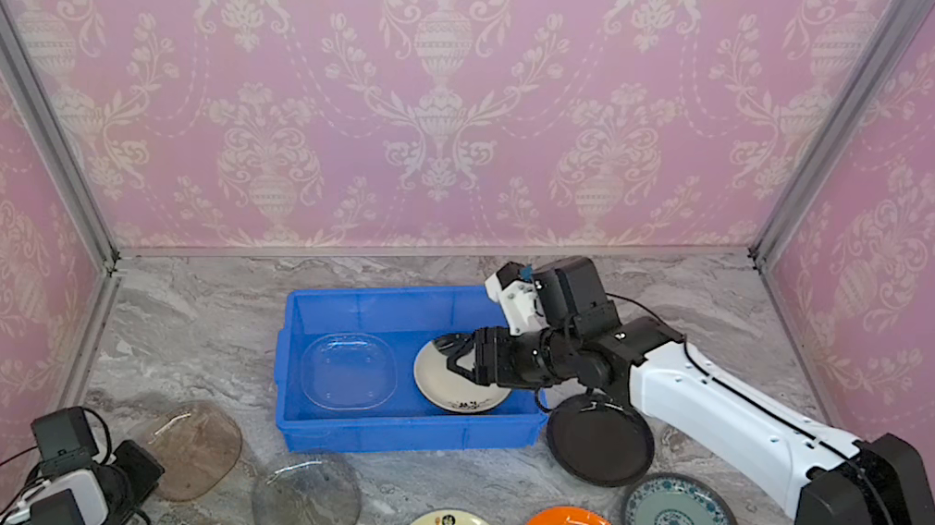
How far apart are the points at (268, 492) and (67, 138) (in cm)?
64.5
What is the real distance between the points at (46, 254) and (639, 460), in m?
0.951
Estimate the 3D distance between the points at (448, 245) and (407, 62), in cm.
37.5
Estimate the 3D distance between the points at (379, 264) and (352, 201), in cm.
12.0
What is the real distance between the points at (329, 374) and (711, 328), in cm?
62.8
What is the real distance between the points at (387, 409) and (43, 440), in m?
0.454
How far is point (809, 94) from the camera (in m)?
1.028
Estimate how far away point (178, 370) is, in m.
1.083
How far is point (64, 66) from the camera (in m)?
0.998
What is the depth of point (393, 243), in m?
1.264
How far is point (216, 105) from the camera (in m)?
1.049
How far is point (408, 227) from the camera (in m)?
1.235
